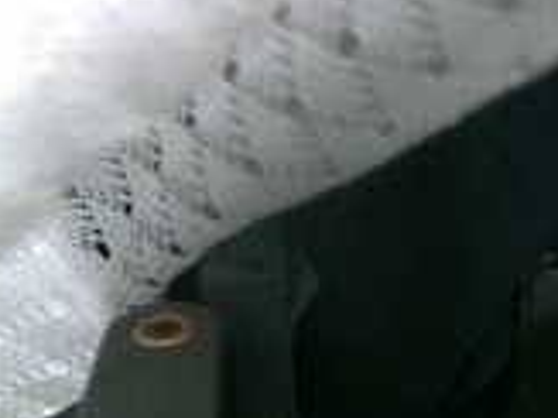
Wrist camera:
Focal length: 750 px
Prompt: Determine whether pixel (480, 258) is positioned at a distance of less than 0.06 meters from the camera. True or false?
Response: False

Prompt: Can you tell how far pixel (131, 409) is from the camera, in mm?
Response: Approx. 69 millimeters

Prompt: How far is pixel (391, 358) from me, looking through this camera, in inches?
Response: Approx. 4 inches

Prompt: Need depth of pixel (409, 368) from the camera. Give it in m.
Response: Approx. 0.09 meters

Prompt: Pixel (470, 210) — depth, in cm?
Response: Approx. 9 centimeters

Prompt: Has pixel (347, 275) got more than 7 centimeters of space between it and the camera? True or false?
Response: True

